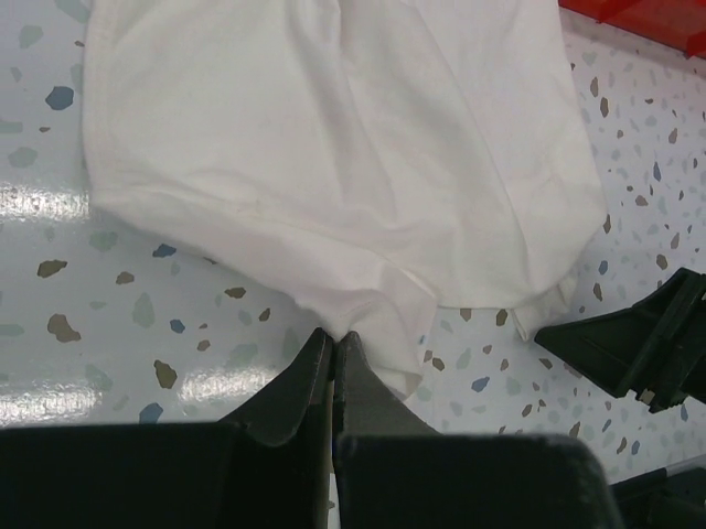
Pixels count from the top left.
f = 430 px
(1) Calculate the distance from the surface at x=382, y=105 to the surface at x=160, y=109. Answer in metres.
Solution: Estimated: 0.158 metres.
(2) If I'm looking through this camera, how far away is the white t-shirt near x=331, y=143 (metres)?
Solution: I'd say 0.314 metres.
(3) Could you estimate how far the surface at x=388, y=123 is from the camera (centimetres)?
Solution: Around 33.3 centimetres.
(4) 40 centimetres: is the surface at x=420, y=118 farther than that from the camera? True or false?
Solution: false
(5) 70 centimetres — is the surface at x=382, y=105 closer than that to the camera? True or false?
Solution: true
